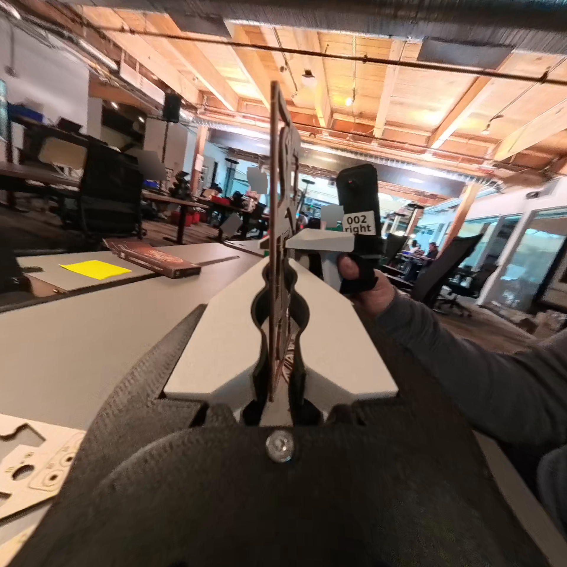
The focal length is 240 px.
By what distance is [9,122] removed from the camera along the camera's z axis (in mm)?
2819

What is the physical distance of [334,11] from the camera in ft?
6.67

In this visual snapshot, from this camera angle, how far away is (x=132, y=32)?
3.58 metres

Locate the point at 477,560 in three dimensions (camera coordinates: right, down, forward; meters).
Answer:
(0.030, 0.043, 0.037)

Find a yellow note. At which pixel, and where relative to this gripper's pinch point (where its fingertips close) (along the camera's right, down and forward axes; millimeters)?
(95,269), offset (-351, -10, 292)

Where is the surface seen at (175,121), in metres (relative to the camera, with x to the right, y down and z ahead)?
(-1.364, -2.051, 3.007)

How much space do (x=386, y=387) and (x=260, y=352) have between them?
0.124 feet

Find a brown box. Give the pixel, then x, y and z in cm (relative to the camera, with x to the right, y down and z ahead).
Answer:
(153, 257), at (-29.2, -5.8, 53.5)

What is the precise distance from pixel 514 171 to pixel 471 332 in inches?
157.61

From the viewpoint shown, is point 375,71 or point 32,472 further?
point 375,71

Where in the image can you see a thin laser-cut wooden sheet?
(274,171)

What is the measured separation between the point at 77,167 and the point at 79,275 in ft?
8.36

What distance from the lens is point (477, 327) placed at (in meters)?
3.86

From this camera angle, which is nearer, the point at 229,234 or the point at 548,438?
the point at 548,438

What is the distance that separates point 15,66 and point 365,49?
20.581 feet

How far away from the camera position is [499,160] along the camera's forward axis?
15.361 feet

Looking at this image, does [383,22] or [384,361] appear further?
[383,22]

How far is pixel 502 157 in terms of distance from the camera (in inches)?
181.55

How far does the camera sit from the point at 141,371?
0.07m

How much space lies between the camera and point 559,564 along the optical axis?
0.575ft
